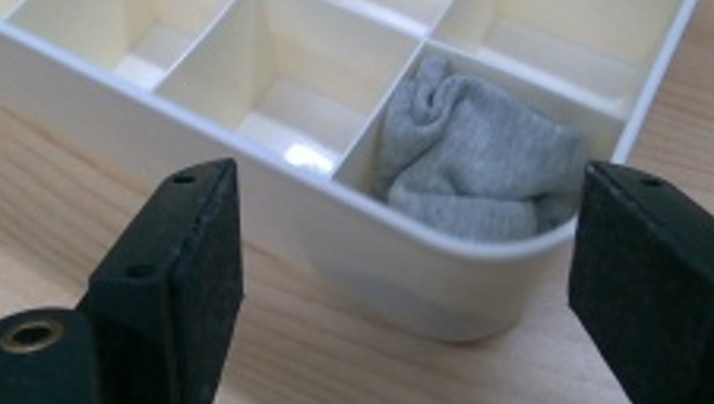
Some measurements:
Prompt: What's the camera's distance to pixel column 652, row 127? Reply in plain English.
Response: From the lens, pixel column 652, row 127 is about 23.0cm away.

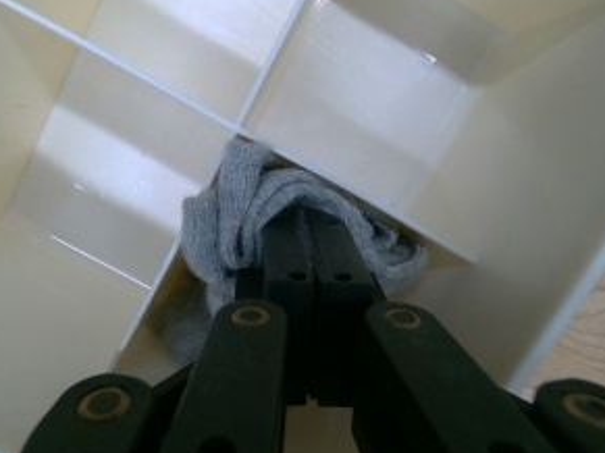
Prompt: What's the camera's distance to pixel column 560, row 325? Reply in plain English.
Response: From the lens, pixel column 560, row 325 is about 7.1cm away.

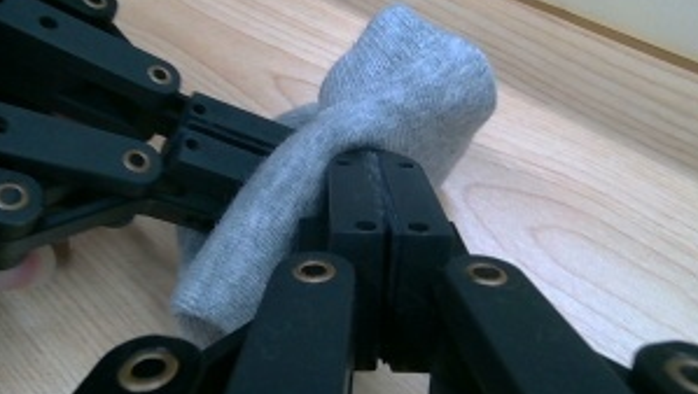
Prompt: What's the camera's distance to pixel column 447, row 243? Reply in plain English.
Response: From the lens, pixel column 447, row 243 is about 7.2cm away.

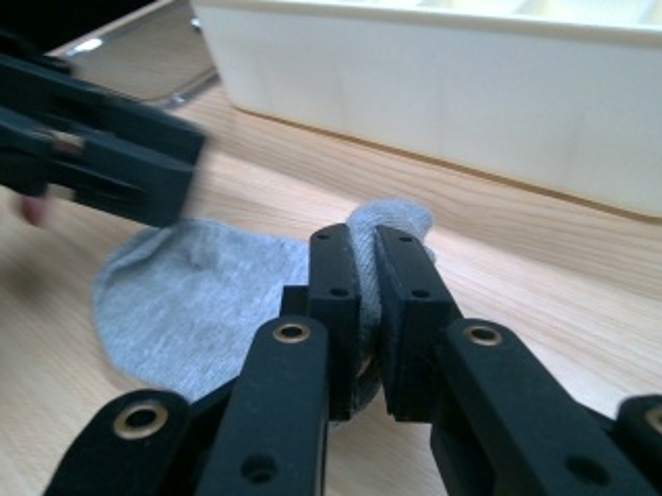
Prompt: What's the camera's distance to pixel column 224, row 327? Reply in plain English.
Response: From the lens, pixel column 224, row 327 is about 17.0cm away.

